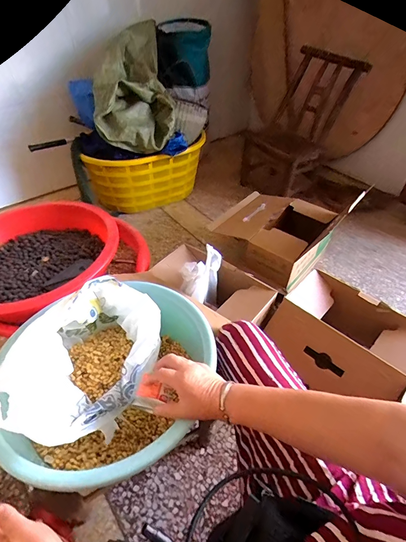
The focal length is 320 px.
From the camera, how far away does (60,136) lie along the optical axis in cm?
165.7

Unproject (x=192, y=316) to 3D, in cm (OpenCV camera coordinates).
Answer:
(-2.1, 9.0, 63.6)

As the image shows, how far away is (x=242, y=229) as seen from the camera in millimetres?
1302

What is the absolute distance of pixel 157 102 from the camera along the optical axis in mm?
1445

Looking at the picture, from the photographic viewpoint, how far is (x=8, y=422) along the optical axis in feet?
1.306

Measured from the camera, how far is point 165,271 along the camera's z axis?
1.119 m

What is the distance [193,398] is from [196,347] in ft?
0.629

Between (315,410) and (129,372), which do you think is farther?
(129,372)

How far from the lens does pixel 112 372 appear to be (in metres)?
0.611

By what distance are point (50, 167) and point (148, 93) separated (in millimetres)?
656

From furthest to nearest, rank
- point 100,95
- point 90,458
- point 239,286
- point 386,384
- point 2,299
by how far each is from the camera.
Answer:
point 100,95
point 239,286
point 2,299
point 386,384
point 90,458

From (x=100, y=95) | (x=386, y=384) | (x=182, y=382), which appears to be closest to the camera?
(x=182, y=382)

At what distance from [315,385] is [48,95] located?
1730mm

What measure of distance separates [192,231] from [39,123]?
0.947m

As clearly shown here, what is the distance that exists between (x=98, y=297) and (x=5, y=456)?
29.4 cm

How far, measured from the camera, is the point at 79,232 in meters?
1.183

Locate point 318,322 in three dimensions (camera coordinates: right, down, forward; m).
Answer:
(0.327, 0.146, 0.907)

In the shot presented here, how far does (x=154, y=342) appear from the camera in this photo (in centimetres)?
62.4

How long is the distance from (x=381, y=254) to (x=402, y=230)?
0.760ft

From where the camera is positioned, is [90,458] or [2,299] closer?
[90,458]

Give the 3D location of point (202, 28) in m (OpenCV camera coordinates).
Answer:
(-0.003, -1.158, 1.531)

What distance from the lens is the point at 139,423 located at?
60.3 cm

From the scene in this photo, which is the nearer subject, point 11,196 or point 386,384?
point 386,384
